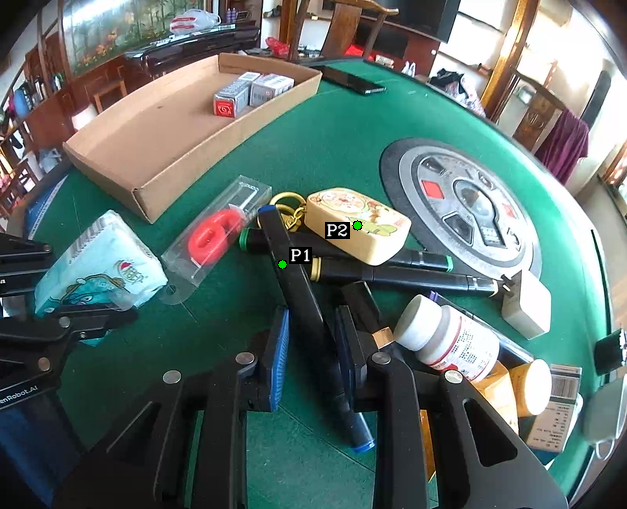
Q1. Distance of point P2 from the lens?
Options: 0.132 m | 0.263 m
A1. 0.132 m

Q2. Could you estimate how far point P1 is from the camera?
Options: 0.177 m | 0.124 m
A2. 0.124 m

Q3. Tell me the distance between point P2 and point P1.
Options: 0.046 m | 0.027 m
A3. 0.046 m

